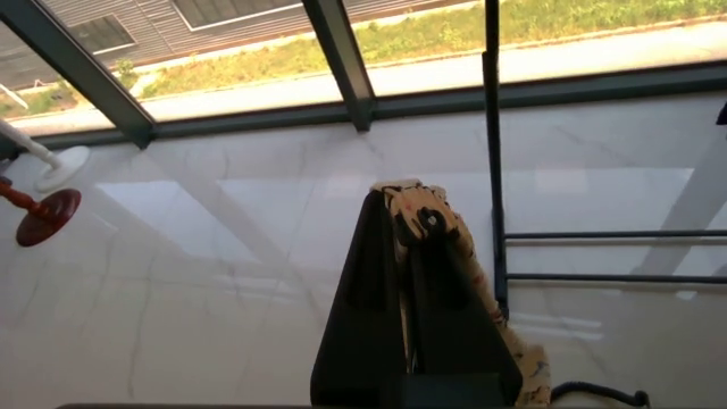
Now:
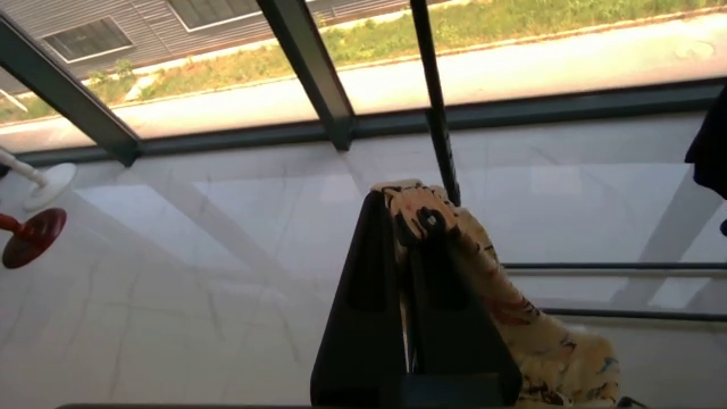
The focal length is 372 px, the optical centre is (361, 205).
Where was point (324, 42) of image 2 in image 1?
[347, 23]
